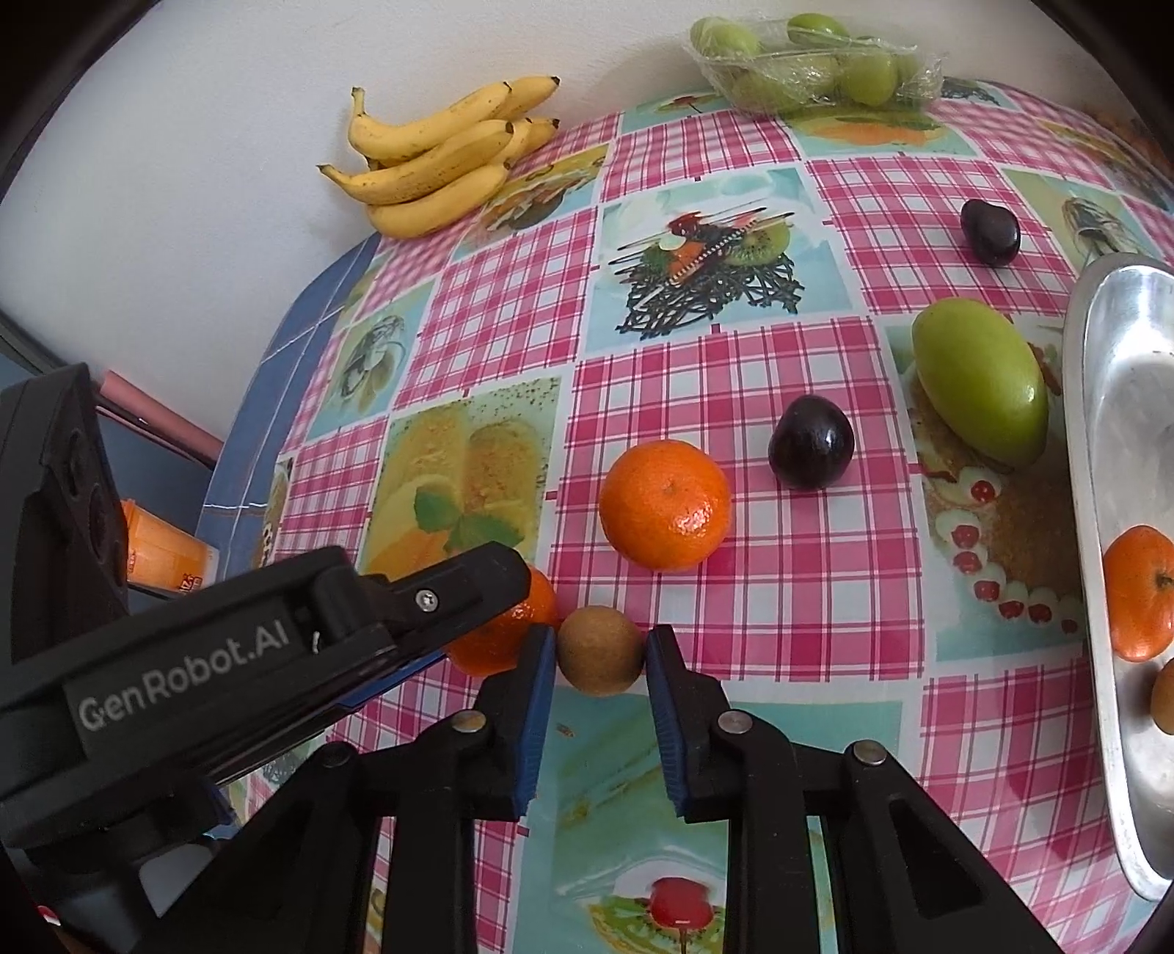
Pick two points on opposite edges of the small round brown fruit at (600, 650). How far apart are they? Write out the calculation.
Real size ≈ 2.6 cm
Opposite edges: (600, 605), (600, 696)
Size in the image = 696 - 605 = 91 px
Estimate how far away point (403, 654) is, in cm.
8.2
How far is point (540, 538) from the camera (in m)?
0.165
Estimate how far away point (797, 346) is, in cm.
14.2
